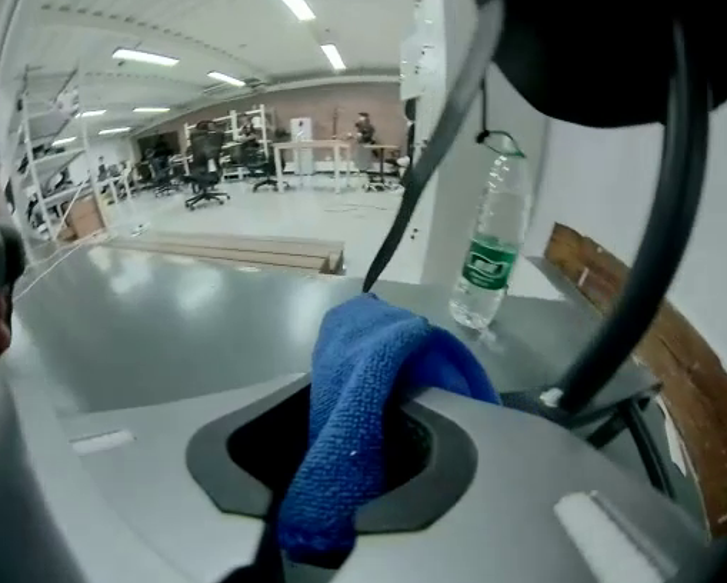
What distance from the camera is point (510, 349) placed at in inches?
14.41

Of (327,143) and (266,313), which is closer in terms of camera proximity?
(266,313)

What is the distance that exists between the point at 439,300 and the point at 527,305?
0.236 meters

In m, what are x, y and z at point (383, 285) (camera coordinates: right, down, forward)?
(0.047, -0.015, 0.499)

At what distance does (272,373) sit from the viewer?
12.14 inches

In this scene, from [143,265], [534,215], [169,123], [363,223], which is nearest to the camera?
[143,265]

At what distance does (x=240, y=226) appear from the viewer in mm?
1927

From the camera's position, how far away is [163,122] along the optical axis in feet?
12.315

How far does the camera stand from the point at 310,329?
384 mm

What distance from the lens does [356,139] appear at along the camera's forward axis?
14.067 feet

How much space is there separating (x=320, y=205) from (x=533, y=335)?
2.533 metres

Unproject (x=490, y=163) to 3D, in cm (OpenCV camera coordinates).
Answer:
(48.4, -46.1, 66.7)

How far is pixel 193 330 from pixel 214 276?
0.193 meters

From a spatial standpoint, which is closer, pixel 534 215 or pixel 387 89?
pixel 534 215

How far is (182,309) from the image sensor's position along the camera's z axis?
38.9 centimetres

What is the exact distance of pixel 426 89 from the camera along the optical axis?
2.663 ft

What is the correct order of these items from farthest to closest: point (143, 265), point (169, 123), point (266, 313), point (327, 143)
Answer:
point (169, 123), point (327, 143), point (143, 265), point (266, 313)

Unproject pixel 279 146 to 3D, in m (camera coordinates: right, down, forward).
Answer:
(-1.237, -2.169, 2.651)

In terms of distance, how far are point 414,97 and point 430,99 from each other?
2.185 ft

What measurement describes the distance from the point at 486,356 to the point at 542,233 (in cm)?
67.9

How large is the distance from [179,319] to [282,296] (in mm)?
234

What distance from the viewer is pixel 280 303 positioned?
431mm
